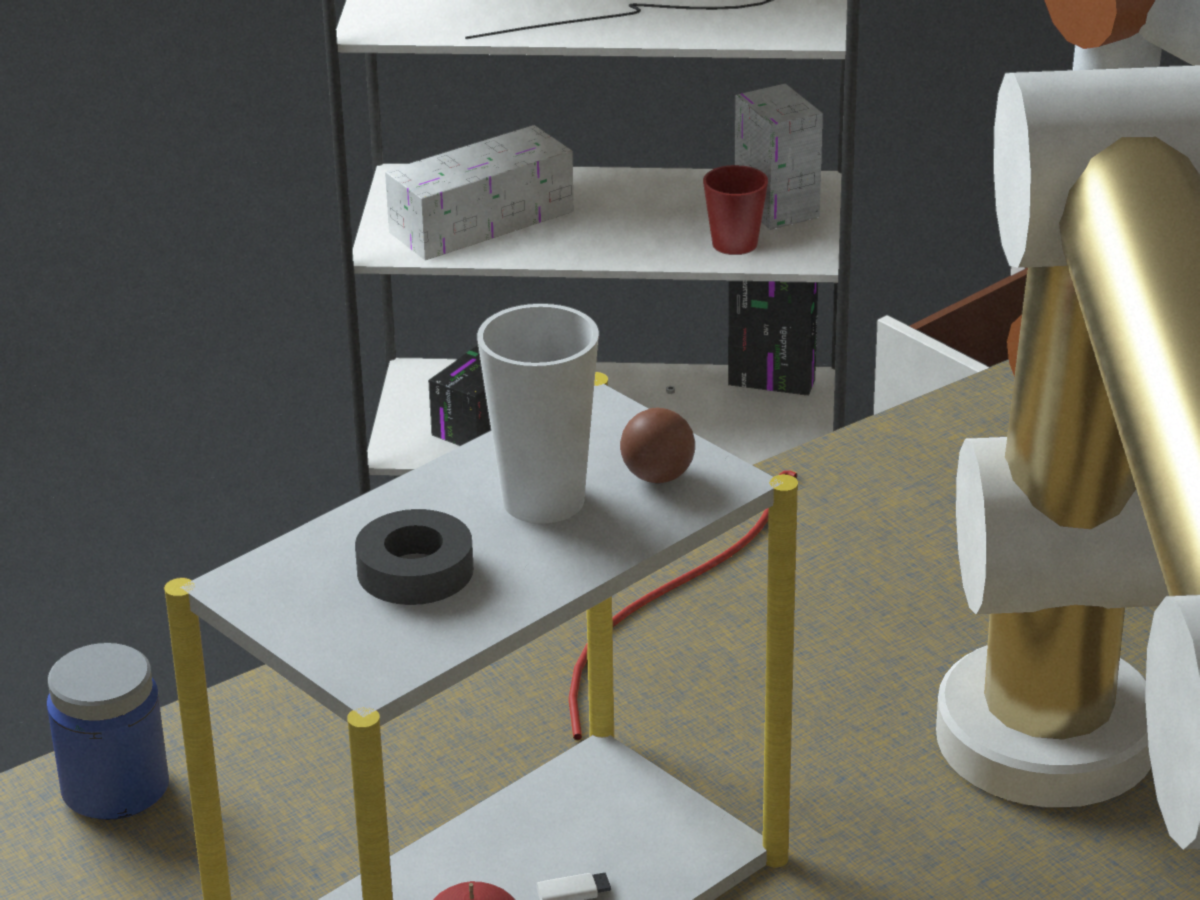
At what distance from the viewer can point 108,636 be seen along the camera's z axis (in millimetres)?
3276

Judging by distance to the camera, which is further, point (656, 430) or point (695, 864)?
point (695, 864)

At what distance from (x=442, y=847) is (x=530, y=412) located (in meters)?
0.356

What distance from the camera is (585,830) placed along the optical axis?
1770 millimetres

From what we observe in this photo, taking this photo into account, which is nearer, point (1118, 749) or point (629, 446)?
point (629, 446)

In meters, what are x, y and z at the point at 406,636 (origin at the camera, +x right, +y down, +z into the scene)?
(-0.102, 0.098, 1.493)

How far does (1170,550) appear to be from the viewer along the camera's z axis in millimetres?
1306

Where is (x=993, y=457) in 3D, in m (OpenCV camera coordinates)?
(0.240, 0.005, 1.726)

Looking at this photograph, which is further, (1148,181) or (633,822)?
(633,822)

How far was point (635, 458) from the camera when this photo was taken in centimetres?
158.9

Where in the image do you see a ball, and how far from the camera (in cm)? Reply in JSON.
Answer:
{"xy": [657, 445], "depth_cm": 158.3}

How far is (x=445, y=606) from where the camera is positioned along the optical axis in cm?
151.5

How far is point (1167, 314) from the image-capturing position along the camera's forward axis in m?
1.399

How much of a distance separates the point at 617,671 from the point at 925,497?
1.011 feet

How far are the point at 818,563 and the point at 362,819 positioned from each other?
2.097 feet

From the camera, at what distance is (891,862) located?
69.19 inches

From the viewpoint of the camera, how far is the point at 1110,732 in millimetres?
1806

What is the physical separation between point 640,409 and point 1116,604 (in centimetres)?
32.6
